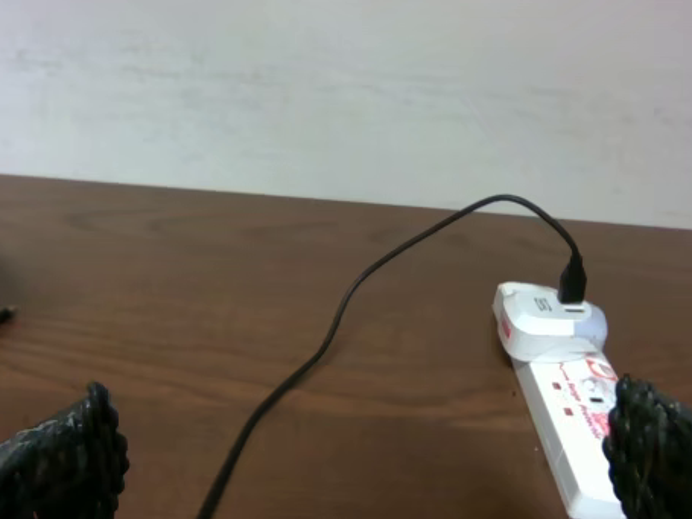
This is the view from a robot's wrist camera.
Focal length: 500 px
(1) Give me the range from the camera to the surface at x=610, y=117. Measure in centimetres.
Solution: 55.8 centimetres.
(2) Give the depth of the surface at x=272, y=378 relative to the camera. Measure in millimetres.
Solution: 348 millimetres.
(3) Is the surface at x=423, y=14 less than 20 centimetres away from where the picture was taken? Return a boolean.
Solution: False
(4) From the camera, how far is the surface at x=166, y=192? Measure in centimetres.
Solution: 62.8 centimetres.
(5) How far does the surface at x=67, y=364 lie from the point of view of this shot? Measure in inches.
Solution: 13.9 inches.
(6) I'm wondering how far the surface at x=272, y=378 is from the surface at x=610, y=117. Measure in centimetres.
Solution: 48.1 centimetres.
